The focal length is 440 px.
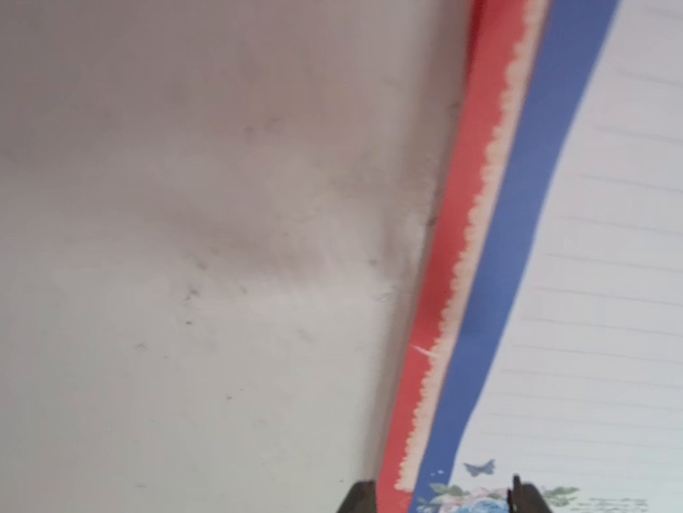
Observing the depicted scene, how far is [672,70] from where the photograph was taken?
0.071 metres

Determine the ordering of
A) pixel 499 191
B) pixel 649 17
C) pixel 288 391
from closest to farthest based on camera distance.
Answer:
pixel 649 17, pixel 499 191, pixel 288 391

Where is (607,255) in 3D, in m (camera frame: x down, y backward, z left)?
(0.000, -0.096, -0.065)

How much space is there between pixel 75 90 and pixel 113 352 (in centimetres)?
7.7

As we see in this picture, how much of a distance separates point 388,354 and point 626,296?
0.225 feet

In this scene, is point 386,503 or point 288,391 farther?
point 386,503

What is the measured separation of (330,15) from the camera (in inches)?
3.23

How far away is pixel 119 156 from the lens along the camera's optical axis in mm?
109

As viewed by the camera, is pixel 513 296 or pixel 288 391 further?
pixel 288 391

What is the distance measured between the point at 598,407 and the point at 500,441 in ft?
0.120

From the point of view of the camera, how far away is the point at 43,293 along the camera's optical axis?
0.139m

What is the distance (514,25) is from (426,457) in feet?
0.457

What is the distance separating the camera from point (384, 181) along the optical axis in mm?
99

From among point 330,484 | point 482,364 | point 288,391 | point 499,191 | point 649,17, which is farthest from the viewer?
point 330,484

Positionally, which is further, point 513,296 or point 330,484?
point 330,484

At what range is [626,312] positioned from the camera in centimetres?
10.5

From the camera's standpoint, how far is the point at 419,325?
0.400 feet

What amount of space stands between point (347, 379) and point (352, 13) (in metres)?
0.098

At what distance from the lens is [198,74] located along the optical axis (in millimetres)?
94

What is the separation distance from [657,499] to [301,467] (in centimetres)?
14.6

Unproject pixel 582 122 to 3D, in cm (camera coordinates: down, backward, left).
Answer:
(-2.5, -8.0, -4.8)

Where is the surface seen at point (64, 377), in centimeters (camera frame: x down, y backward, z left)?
(3.6, -16.1, 8.4)

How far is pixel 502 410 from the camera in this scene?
0.452ft
